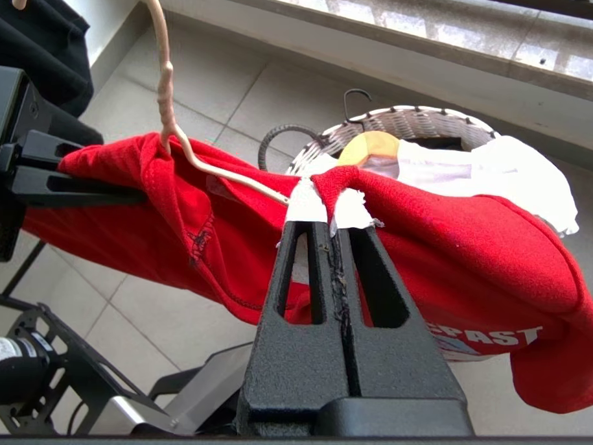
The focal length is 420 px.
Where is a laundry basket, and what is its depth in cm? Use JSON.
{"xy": [413, 122], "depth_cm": 68.0}
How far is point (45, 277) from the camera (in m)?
1.332
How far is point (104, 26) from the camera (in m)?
1.441
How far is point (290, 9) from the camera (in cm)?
93.3
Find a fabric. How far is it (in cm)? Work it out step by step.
Position in the image: (502, 170)
Edge pixels: (400, 141), (572, 198)
Apparent size = √((572 − 400)² + (198 − 141)²) = 181 px
Actual size ≈ 23.8 cm
Depth = focal length × actual size ÷ apparent size = 420 × 23.8 ÷ 181 = 55.2 cm
